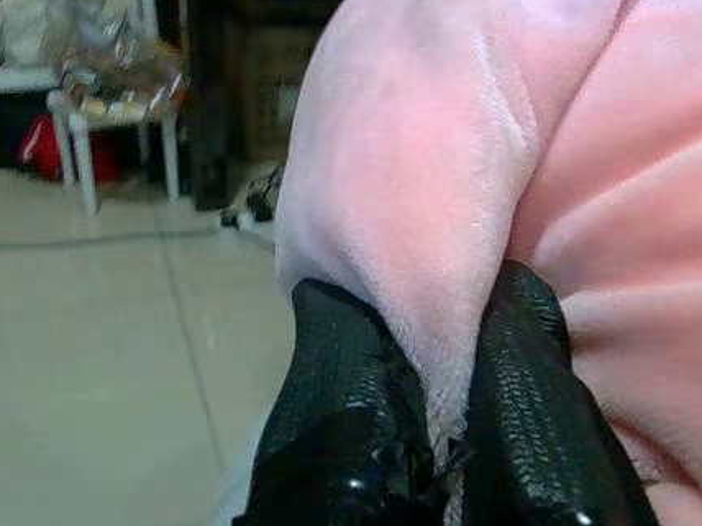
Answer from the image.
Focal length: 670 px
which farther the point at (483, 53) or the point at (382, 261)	the point at (483, 53)
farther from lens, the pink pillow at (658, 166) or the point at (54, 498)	the point at (54, 498)
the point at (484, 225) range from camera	8.0 centimetres
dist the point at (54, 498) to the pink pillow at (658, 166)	96.5 centimetres
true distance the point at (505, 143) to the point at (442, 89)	1.4 centimetres
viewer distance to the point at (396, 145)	9.1 centimetres
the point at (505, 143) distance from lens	9.0 centimetres
